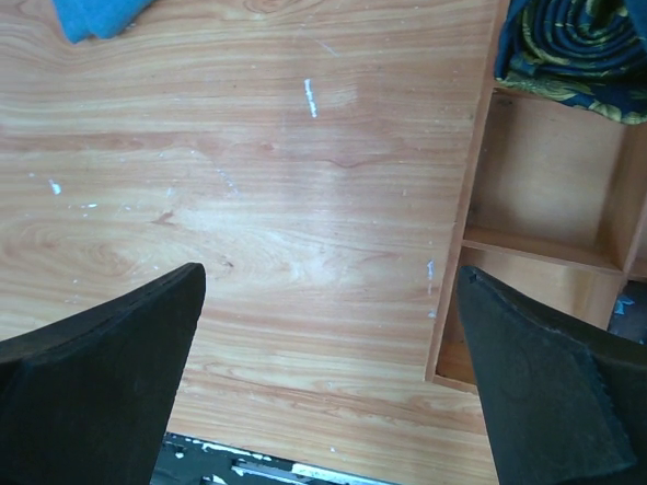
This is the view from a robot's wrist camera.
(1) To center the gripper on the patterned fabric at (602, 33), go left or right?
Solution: Right
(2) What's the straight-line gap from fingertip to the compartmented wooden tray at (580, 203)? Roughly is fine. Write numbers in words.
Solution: Eighteen centimetres
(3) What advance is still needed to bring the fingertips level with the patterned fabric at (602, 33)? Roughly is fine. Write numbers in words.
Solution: Twelve centimetres
